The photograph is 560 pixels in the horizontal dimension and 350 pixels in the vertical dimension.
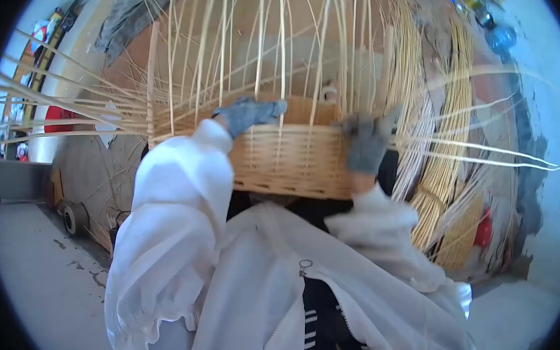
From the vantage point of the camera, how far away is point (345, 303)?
0.548ft

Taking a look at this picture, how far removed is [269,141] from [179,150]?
0.594 ft

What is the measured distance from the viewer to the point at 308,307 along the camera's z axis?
201 mm

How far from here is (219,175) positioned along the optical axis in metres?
0.27

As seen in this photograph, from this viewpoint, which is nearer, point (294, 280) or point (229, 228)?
point (294, 280)

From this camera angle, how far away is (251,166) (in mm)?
383

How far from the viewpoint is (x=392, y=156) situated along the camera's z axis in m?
0.41

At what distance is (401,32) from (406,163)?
33.64 inches

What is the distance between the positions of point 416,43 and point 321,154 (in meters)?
1.20

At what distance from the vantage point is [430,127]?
0.81m

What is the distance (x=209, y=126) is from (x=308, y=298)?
26.6 cm

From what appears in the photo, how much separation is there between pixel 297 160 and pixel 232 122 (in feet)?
0.48

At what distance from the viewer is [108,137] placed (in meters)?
0.92

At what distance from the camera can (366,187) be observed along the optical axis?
0.29 metres

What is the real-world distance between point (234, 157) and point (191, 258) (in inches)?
8.55

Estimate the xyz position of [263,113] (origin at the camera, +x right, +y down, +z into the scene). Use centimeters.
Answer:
(-2.7, -9.9, 31.1)

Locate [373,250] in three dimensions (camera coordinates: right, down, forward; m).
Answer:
(0.167, 0.138, 0.315)

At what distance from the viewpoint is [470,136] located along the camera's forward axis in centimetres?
79.3

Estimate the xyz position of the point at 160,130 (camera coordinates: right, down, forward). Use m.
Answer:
(-0.276, -0.101, 0.392)
